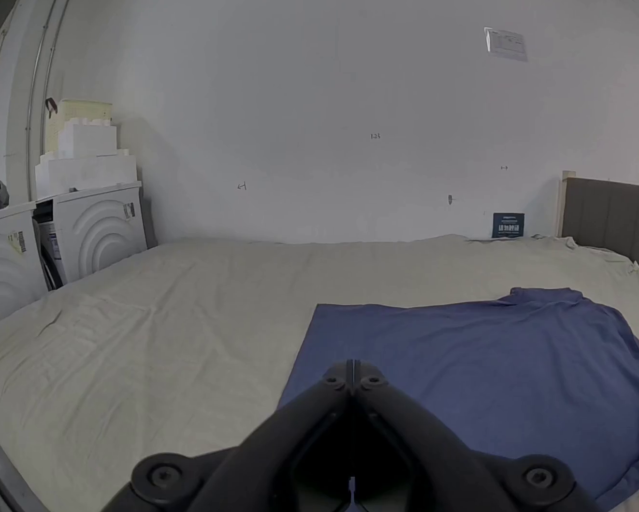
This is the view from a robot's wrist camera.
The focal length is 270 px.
3D distance between the surface at (437, 82) and the surface at (304, 318): 1.13 meters.
farther from viewpoint the surface at (304, 318) vs the surface at (132, 279): The surface at (132, 279).
deeper object, the surface at (152, 68) vs the surface at (437, 82): The surface at (152, 68).
depth reading for the surface at (544, 292): 0.49 meters.
sensor-to-surface at (343, 166) distance: 1.17 meters.
